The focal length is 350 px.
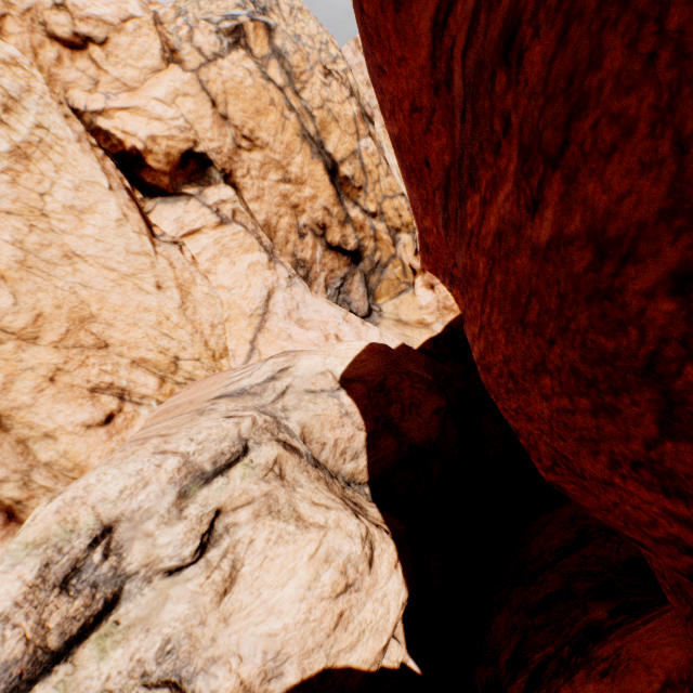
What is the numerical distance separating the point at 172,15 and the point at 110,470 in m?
21.4

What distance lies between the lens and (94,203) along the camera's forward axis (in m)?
12.4

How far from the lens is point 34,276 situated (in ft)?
32.1

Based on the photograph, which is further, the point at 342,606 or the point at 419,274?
the point at 419,274

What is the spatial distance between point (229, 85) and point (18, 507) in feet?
62.1

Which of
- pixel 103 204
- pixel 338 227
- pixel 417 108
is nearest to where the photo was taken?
pixel 417 108

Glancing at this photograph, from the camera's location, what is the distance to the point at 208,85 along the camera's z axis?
16375 millimetres

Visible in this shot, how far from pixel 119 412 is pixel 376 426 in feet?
22.6

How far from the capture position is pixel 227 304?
14125mm

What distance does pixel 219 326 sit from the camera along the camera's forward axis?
1345 centimetres

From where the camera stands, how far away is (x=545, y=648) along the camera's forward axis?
6906 millimetres

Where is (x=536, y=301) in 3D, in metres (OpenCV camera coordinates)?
(1.22, -0.29, 2.23)

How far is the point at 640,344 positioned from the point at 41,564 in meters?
6.96

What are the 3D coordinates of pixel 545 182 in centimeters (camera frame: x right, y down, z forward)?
(103, -85, 179)

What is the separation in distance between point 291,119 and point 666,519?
22155 millimetres

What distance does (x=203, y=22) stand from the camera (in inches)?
667

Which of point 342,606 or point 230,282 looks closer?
point 342,606

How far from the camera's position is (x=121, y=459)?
6.00 m

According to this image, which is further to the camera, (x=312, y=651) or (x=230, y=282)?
(x=230, y=282)

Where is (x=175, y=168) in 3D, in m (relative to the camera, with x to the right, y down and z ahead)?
(-7.71, -8.05, 15.66)

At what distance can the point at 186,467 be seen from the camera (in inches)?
240

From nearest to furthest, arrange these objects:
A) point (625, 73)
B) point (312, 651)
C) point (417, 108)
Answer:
point (625, 73) → point (417, 108) → point (312, 651)

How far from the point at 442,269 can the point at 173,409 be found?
6.65m
